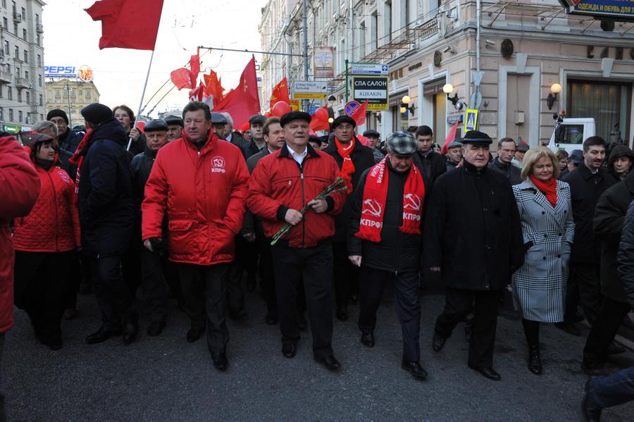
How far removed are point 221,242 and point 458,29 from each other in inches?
598

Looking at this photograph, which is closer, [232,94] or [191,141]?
[191,141]

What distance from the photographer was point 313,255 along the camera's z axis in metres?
4.31

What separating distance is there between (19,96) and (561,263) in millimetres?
71004

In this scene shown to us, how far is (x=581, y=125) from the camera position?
49.4 feet

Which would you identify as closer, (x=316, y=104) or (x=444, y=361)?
(x=444, y=361)

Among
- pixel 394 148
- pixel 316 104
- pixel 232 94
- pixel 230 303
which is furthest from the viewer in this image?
pixel 316 104

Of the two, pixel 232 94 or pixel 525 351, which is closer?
pixel 525 351

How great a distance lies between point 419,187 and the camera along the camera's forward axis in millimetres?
4262

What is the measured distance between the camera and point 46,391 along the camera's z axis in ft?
12.4

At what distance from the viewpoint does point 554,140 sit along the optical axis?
50.4ft

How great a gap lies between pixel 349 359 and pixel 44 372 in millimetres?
2499

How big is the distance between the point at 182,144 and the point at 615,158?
4051mm

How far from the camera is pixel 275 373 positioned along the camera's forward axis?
13.5 feet

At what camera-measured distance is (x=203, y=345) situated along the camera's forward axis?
4.69m

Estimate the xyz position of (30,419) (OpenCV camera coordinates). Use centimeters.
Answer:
(-190, 139, 340)

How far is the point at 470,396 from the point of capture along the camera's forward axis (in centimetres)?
374

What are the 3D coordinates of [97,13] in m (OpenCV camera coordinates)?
(-2.61, -2.34, 6.06)

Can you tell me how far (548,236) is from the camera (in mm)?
4156

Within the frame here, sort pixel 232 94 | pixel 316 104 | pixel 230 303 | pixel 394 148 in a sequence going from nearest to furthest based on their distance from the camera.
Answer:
pixel 394 148
pixel 230 303
pixel 232 94
pixel 316 104

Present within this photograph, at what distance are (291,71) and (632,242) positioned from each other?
48.8 meters

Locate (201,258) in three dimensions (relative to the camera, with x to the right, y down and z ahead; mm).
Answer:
(-945, 387, 4188)

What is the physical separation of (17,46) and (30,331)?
69847 millimetres
